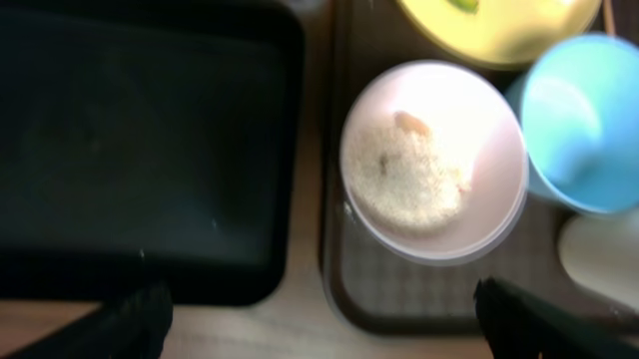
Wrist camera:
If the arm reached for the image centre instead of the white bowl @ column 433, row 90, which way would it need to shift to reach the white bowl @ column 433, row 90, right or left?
Right.
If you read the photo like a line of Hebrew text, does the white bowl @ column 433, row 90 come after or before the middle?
Before.
